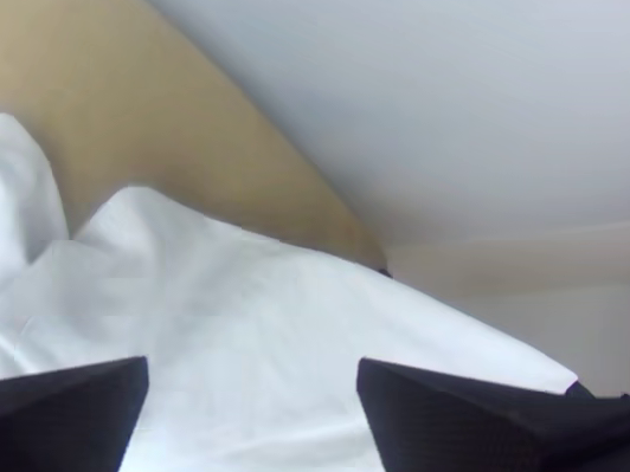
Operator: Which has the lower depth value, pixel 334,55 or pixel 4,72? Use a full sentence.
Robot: Of pixel 334,55 and pixel 4,72, the camera is closer to pixel 4,72.
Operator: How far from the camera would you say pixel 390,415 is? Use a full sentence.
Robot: From the viewpoint of this photo, pixel 390,415 is 9.2cm away.
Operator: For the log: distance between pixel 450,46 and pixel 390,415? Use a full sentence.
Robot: The estimated distance from pixel 390,415 to pixel 450,46 is 54.7cm.
